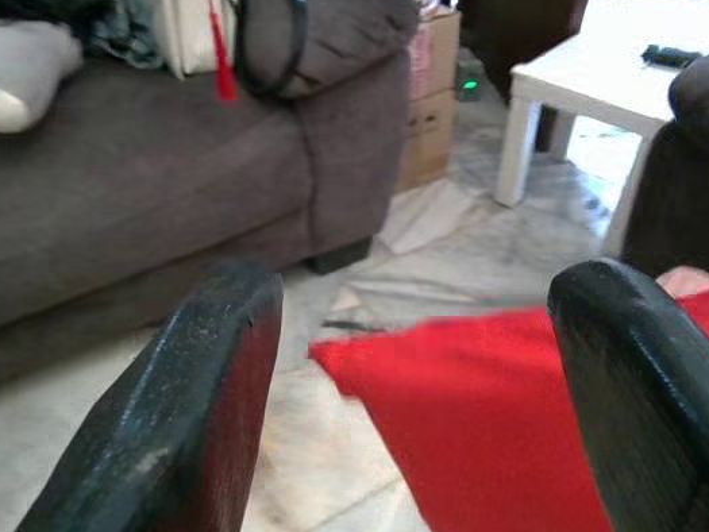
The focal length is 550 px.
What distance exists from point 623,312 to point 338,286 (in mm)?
1065

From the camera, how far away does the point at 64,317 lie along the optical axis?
2.851ft

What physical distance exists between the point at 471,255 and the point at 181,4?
743 millimetres

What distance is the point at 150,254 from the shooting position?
33.45 inches

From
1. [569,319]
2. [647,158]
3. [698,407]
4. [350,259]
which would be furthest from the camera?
[350,259]

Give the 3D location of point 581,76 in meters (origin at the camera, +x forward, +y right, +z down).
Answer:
(1.062, 0.458, -0.383)

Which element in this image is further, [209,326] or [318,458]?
[318,458]

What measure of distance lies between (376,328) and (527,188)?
595 millimetres

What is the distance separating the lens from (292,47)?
793mm

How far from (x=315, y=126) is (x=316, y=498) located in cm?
58.4

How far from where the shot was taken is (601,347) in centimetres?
7.8

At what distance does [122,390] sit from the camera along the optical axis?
63 millimetres

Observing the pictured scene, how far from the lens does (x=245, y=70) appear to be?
0.861 meters

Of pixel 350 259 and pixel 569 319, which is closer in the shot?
pixel 569 319

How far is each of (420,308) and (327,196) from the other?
0.299 metres

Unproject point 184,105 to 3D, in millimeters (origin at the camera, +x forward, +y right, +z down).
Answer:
(828, -259, -244)

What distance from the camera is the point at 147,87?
0.850 metres

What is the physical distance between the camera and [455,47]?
3.921 feet

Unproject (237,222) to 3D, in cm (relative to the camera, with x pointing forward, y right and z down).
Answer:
(89.1, -19.1, -7.3)

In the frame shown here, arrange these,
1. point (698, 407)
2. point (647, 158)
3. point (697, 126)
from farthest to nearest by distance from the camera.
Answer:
1. point (647, 158)
2. point (697, 126)
3. point (698, 407)

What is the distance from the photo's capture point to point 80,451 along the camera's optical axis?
0.059m

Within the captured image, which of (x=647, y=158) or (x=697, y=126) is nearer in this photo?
(x=697, y=126)

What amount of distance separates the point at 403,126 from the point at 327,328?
40.9cm
